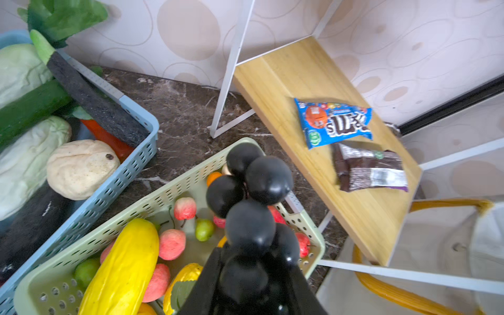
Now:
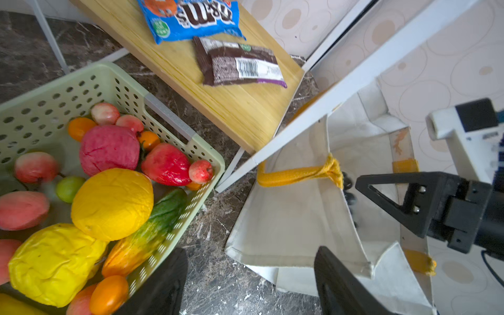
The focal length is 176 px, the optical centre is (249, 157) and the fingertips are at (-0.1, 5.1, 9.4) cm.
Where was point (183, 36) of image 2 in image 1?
[328, 142]
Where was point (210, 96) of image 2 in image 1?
[342, 198]
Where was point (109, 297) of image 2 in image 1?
out of view
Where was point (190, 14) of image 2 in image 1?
[337, 125]
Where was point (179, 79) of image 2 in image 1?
[321, 181]
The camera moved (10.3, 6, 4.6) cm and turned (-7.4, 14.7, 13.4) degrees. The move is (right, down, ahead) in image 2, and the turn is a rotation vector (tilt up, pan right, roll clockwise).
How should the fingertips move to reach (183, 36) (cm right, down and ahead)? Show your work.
Same point in image 1: (328, 142)
Lens distortion: small
Without the rotation = (328, 142) rotated by (7.4, -14.7, -13.4) degrees = (272, 109)
Disparity in x = 272 - 183 = 89 px
Pixels from centre = 272 - 249 = 23 px
Depth = (focal length * move right - pixels from centre * move ahead) / disparity = (176 * 10.3 - 23 * 4.6) / 89 = (1812.8 - 105.8) / 89 = 1707 / 89 = 19.2 cm
Right of the camera ~ -7.2 cm
Down from the camera ~ -12.5 cm
From the fingertips = (right, down, depth) - fingertips = (-7.2, -12.5, 19.2) - (-0.1, 5.1, 9.4) = (-7.1, -17.6, 9.8) cm
Is that point where the fingertips would close? no
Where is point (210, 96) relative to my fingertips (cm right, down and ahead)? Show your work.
Same point in image 1: (342, 198)
Lens distortion: small
Without the rotation = (342, 198) rotated by (7.4, -14.7, -13.4) degrees = (293, 157)
Disparity in x = 293 - 210 = 83 px
Pixels from centre = 293 - 249 = 44 px
Depth = (focal length * move right - pixels from centre * move ahead) / disparity = (176 * 10.3 - 44 * 4.6) / 83 = (1812.8 - 202.4) / 83 = 1610.4 / 83 = 19.4 cm
Right of the camera ~ -4.3 cm
Down from the camera ~ -6.3 cm
From the fingertips = (right, down, depth) - fingertips = (-4.3, -6.3, 19.4) - (-0.1, 5.1, 9.4) = (-4.2, -11.4, 10.0) cm
Is that point where the fingertips would close? no
